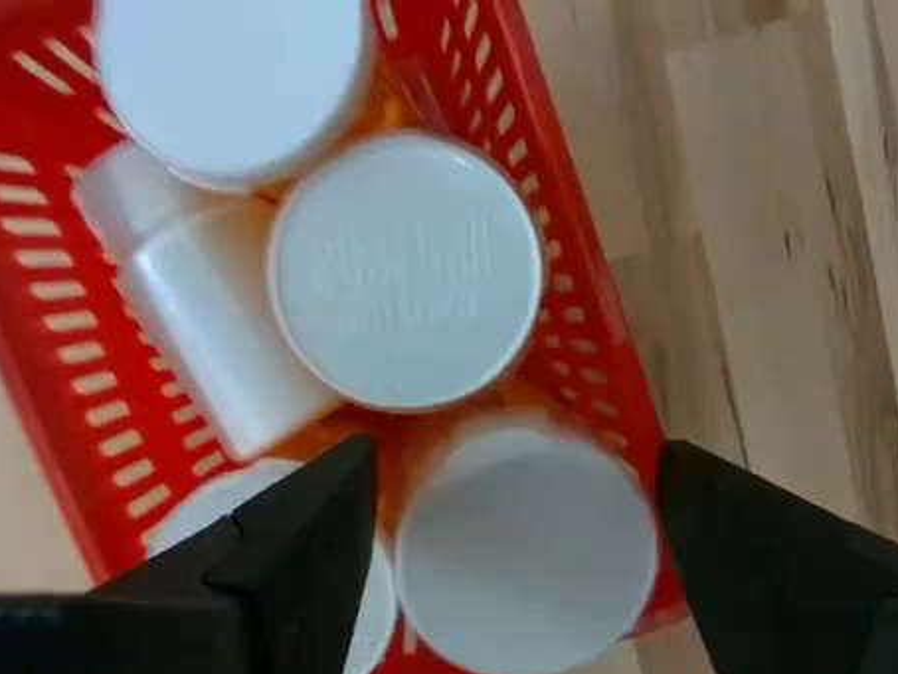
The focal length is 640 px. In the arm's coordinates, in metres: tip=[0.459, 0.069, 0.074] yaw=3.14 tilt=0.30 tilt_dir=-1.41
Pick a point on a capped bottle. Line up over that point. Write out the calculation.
Capped bottle: pixel (523, 548)
Spot straight below the gripper: (528, 473)
Gap right in the picture ~ -0.001 m
Gap up in the picture ~ -0.013 m
Picture right, in the arm's axes = (cos(yaw), sin(yaw)) = (cos(3.14), sin(3.14)) = (-1.000, 0.002)
Picture up, in the arm's axes = (-sin(yaw), cos(yaw)) = (-0.002, -1.000)
Move = gap right * picture right + gap up * picture up = -0.001 * (-1.000, 0.002) + (-0.013) * (-0.002, -1.000) = (0.001, 0.013) m
Goal = tip + move = (0.459, 0.069) + (0.001, 0.013) = (0.460, 0.082) m
Distance to move = sqrt(0.001**2 + 0.013**2) = 0.013 m
Lined up already (within 0.02 m)? 0.013 < 0.02, so yes
